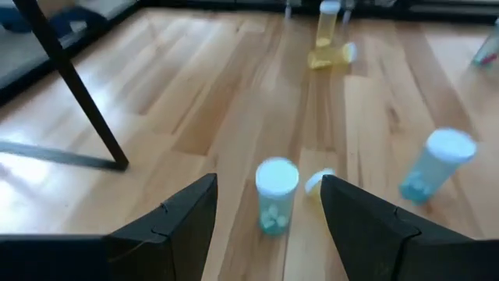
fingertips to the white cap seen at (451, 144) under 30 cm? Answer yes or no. Yes
